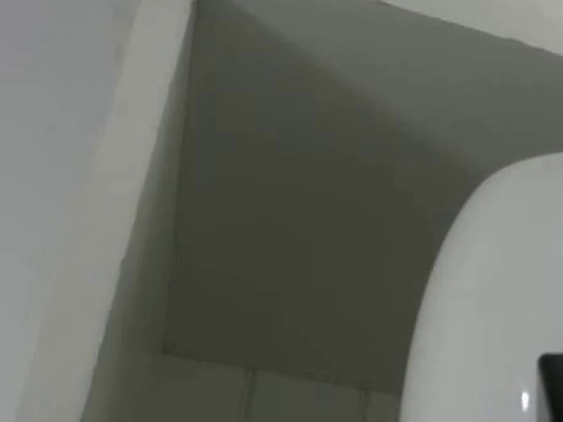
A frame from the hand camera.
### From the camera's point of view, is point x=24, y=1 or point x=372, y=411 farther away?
point x=24, y=1

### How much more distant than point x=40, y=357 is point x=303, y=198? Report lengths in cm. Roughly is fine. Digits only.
14

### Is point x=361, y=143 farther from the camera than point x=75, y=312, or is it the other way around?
point x=361, y=143

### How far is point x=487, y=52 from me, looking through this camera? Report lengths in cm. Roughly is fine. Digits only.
25

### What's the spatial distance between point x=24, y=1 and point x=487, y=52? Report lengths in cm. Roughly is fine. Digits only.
41

